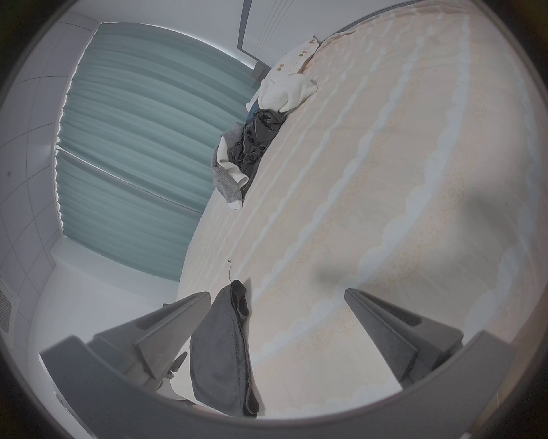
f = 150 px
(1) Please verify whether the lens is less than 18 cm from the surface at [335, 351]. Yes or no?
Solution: Yes
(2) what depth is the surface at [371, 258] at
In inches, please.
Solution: About 3.7 in
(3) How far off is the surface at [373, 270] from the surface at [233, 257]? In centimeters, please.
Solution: About 28.0 cm
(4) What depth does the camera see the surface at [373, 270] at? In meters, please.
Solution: About 0.090 m
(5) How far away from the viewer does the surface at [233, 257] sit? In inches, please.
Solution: About 12.4 in
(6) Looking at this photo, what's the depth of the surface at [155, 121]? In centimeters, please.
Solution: About 106.9 cm
